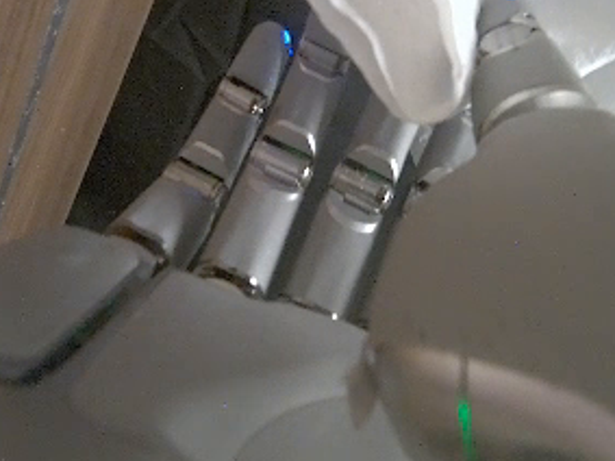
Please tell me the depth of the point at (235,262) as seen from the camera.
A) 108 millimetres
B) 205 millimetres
A
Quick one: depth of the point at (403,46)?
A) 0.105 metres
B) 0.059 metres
A
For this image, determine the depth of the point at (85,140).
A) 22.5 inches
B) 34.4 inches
A
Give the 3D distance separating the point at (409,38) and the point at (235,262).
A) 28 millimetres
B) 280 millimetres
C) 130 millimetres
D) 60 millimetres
D
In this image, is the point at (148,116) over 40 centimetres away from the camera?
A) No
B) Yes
B
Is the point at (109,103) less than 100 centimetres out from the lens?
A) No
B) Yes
B
